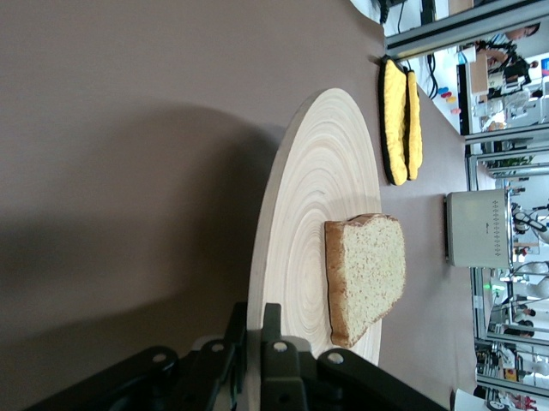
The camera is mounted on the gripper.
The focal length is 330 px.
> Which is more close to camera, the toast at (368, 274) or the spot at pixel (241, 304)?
the spot at pixel (241, 304)
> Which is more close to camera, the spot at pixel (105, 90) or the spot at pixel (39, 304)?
the spot at pixel (39, 304)
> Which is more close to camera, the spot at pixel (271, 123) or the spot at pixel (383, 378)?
the spot at pixel (383, 378)
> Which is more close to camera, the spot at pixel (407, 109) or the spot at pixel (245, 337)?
the spot at pixel (245, 337)
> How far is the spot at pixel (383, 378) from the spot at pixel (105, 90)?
20.2 cm
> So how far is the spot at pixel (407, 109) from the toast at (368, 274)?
48.6 cm
